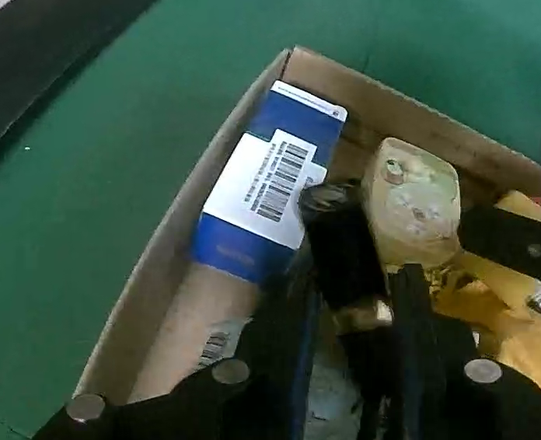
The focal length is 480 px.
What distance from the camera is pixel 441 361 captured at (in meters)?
0.080

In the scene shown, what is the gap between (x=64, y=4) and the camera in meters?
0.211

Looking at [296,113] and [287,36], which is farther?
[287,36]

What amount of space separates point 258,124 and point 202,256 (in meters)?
0.048

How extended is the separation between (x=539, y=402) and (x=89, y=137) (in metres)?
0.175

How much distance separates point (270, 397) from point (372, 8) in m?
0.290

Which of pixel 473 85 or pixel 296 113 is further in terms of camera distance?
pixel 473 85

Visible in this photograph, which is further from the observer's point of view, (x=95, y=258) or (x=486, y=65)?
(x=486, y=65)

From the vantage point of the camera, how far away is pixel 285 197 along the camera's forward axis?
14.8cm

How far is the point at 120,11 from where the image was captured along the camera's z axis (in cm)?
22.2

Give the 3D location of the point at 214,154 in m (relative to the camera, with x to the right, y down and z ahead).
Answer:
(-0.018, -0.020, 0.150)

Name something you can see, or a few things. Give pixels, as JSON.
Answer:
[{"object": "gold band", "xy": [365, 315]}]

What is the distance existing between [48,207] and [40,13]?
110 millimetres

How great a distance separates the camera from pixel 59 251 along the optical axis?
0.154 meters

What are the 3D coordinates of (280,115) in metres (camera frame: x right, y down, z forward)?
(0.003, -0.037, 0.166)

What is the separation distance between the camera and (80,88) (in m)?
0.191

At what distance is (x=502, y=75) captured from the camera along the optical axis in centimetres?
30.7

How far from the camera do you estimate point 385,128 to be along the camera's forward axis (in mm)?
209
